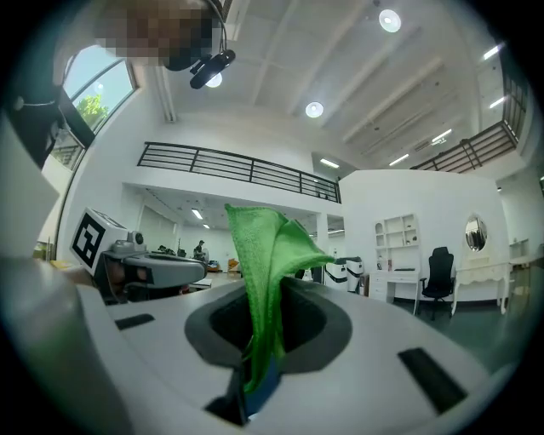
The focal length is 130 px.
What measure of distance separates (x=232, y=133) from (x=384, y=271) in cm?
527.8

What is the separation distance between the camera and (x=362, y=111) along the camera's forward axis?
11.262 feet

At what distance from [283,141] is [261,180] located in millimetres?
1768

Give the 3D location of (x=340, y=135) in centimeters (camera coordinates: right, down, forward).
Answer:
(310.3, -370.4, 483.3)

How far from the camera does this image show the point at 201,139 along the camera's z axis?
3.002 m

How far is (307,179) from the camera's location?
3.826 metres

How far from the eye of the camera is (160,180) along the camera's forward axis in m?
2.291

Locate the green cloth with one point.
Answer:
[267,246]

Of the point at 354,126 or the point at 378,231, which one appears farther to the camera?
the point at 354,126

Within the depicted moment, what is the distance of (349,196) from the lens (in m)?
3.587

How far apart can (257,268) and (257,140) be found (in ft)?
14.009

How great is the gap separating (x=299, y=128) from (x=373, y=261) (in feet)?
15.998

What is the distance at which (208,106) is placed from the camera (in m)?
3.161

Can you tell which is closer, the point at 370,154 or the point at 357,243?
the point at 357,243

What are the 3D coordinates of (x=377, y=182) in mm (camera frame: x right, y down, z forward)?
(2730, -893, 2707)

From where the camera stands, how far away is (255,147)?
3532 millimetres

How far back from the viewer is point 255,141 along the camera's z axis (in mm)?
3564
